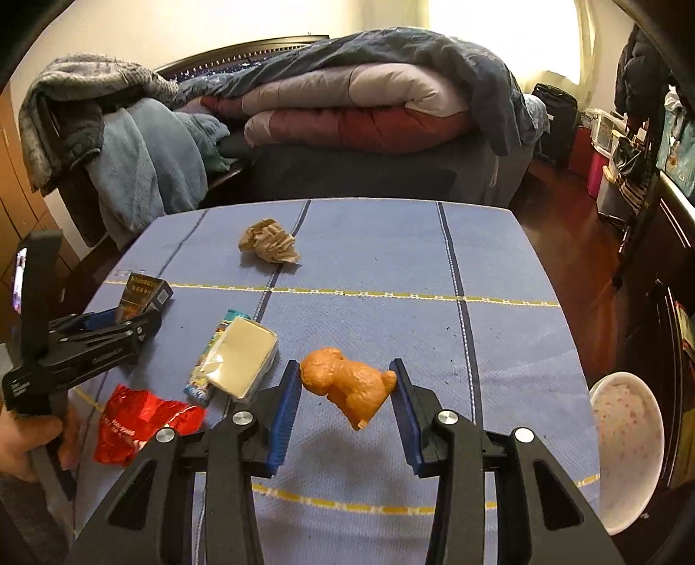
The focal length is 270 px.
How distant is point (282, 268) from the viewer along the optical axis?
0.817 feet

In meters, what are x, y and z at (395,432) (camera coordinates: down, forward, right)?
(0.081, 0.145, 0.032)

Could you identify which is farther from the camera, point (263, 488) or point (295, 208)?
point (295, 208)

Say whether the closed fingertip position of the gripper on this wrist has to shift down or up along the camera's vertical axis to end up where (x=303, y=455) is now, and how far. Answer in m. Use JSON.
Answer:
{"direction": "down", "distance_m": 0.058}

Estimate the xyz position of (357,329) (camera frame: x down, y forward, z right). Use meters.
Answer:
(0.023, 0.196, 0.010)

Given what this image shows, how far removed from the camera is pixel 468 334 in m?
0.183

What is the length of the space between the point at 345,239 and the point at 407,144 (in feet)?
0.730

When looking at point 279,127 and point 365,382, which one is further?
point 279,127

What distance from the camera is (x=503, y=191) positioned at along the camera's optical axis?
0.693 m

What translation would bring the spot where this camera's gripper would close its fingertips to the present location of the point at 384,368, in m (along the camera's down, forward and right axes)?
(0.011, 0.045, 0.026)

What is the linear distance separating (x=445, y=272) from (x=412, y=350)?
8.7cm

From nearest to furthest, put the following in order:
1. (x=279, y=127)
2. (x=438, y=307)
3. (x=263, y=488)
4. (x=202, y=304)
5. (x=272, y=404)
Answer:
(x=272, y=404) < (x=263, y=488) < (x=438, y=307) < (x=202, y=304) < (x=279, y=127)

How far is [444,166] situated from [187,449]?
0.445 m

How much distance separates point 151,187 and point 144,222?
0.280ft

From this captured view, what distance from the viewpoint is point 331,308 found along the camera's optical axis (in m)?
0.212

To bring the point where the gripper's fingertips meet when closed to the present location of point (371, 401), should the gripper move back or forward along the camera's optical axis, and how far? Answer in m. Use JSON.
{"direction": "back", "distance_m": 0.029}

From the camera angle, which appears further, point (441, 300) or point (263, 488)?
point (441, 300)

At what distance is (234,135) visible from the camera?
610 millimetres

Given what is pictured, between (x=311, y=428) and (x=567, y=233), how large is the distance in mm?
1580

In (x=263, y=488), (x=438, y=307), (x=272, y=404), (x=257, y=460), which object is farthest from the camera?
(x=438, y=307)

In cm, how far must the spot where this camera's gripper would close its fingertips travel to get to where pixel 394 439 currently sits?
5.8

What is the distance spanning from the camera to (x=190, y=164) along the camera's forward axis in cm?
50.1

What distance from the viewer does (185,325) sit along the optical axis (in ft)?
0.703

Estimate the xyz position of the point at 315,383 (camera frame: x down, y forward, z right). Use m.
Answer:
(0.035, 0.105, -0.012)

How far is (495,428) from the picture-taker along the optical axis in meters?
0.135

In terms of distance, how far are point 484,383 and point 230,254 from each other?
0.273m

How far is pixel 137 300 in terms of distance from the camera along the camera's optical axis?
0.682 feet
